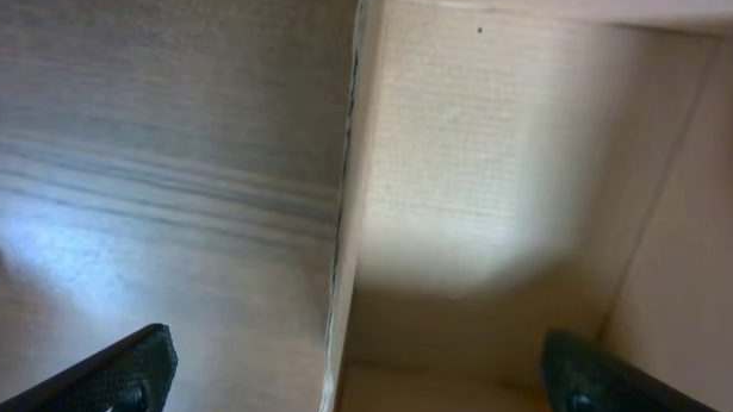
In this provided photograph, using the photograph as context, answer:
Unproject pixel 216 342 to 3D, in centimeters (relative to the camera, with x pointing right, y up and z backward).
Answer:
(-8.7, -7.9, -22.3)

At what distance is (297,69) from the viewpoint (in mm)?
167

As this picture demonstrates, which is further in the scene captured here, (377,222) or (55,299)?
(55,299)

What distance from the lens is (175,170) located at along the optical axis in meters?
0.188

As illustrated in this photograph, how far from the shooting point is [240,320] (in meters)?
0.216

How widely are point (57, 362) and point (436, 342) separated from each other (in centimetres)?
23.7

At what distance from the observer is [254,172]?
7.29 inches

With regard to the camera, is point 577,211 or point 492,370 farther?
point 492,370

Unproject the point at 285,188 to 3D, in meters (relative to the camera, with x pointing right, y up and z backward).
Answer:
(-0.039, 0.008, -0.187)

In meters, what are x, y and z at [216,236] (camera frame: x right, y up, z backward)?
(-0.078, -0.016, -0.199)

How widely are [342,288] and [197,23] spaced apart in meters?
0.142

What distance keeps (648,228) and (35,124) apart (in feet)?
0.979

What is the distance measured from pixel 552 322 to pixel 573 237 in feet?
0.157

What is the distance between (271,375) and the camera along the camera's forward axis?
22.8 centimetres

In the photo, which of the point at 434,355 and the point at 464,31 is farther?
the point at 434,355

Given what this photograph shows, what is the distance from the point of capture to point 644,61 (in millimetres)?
156

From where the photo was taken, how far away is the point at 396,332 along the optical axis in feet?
0.689

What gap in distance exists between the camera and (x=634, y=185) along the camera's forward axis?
0.567 feet

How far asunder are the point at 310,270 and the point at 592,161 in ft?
0.468

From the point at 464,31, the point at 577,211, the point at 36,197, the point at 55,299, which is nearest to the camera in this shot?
the point at 464,31

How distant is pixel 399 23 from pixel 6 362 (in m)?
0.313

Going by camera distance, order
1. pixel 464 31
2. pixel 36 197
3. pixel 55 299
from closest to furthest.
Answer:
pixel 464 31 < pixel 36 197 < pixel 55 299

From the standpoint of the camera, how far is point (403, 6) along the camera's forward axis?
6.13 inches
